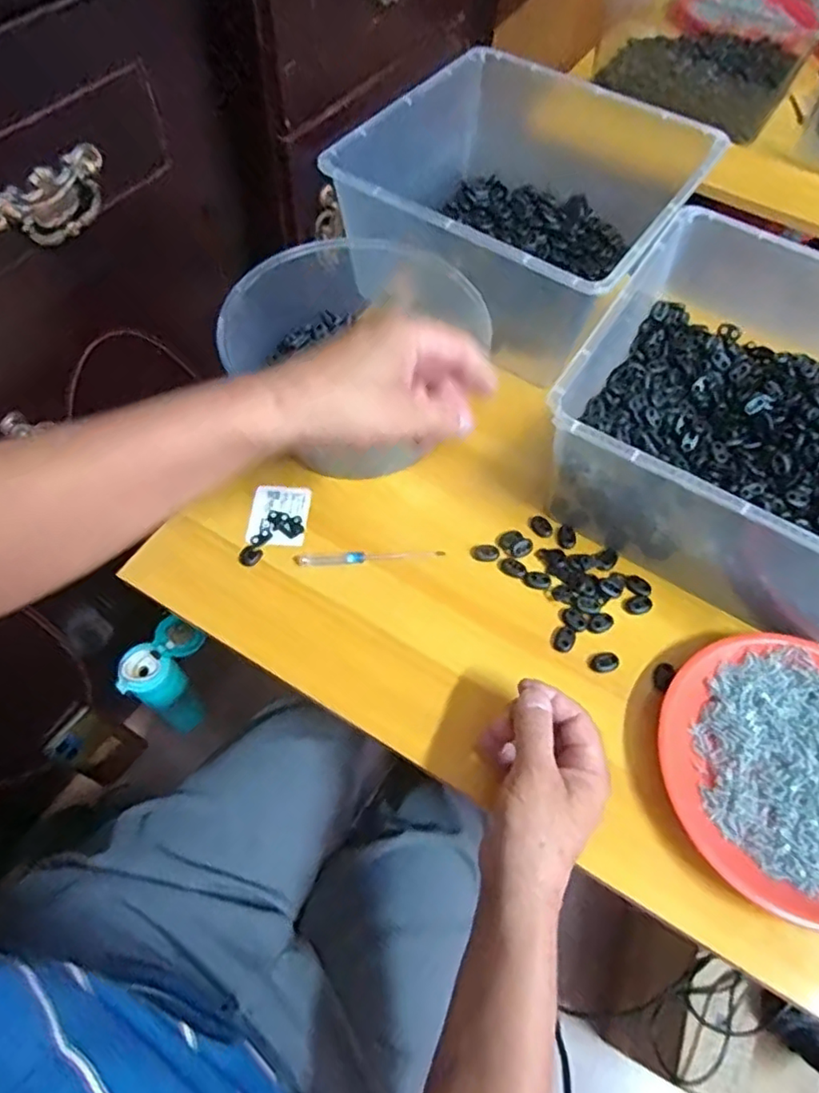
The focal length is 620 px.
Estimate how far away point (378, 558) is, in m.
0.522
